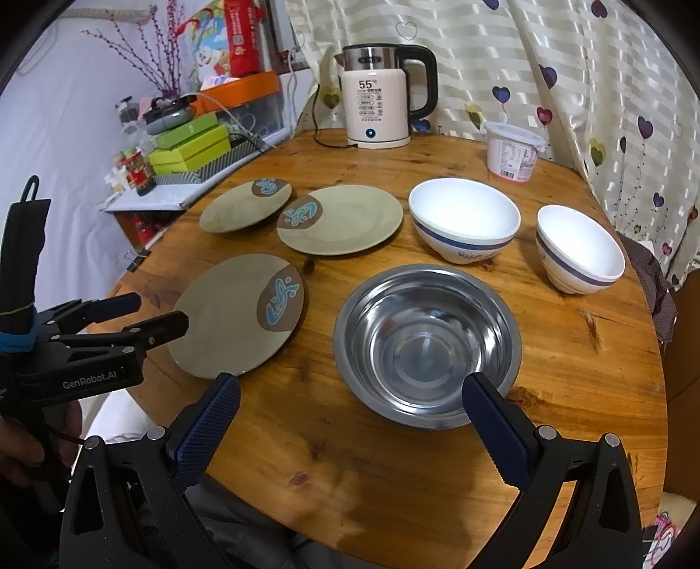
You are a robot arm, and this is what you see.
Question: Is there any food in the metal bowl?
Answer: No, the metal bowl is empty.

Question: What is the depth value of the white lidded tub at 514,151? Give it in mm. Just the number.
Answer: 334

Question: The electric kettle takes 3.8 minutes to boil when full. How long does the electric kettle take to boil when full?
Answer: It takes 3.8 minutes to boil when full.

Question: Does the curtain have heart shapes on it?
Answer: Yes, it does.

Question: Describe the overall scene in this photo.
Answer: A wooden table holds several plates and bowls, along with an electric kettle and a lidded tub near the back. Black gripper jaws reach in from the bottom, and another gripper is visible at the left. Behind the table are a patterned curtain and a cluttered side surface with boxes and bottles.

